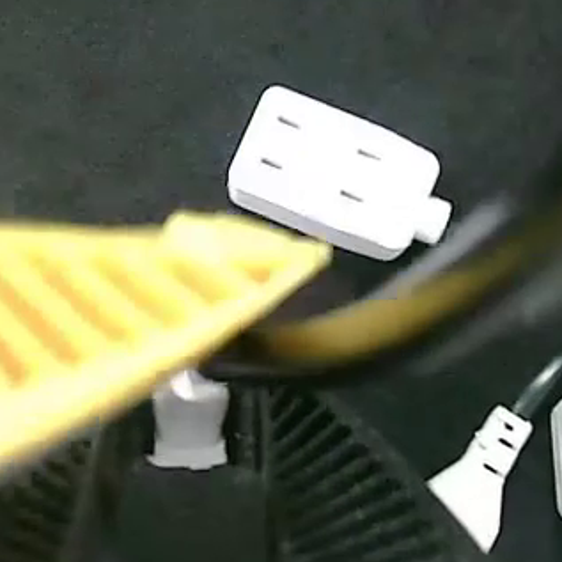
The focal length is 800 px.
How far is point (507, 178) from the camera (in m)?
0.210
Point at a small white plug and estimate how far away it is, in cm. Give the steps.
Position in the image: (190, 424)
Edge pixels: (155, 418), (224, 422)
Size in pixels = √((224 - 155)² + (422 - 418)²) = 69 px
Actual size ≈ 1.1 cm
Depth = focal length × actual size / size in pixels = 800 × 1.1 / 69 = 12.8 cm
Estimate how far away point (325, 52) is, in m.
0.220
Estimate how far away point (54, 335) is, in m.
0.066
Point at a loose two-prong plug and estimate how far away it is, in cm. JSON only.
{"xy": [472, 481], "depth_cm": 19.5}
